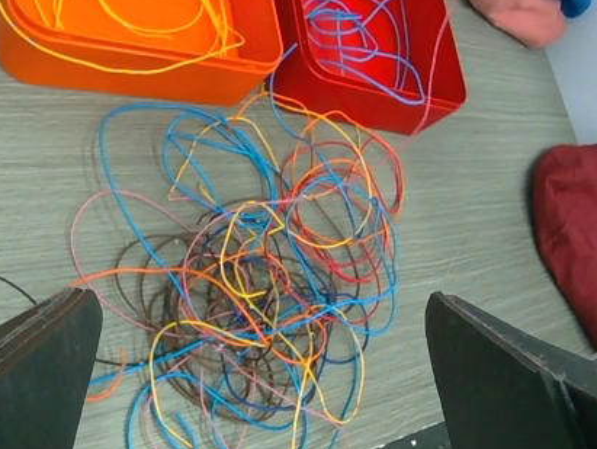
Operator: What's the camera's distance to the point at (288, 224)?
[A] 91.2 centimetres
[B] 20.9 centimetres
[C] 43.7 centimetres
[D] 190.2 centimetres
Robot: C
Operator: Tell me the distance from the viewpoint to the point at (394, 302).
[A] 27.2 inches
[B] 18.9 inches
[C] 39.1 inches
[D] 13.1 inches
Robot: B
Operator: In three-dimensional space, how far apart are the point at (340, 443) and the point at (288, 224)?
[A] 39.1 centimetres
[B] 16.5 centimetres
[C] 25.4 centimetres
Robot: B
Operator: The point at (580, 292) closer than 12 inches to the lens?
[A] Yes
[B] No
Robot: B
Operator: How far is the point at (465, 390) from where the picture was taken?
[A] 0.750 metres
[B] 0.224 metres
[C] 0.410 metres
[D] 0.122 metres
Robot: D
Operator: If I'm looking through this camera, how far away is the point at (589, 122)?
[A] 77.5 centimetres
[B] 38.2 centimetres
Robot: A
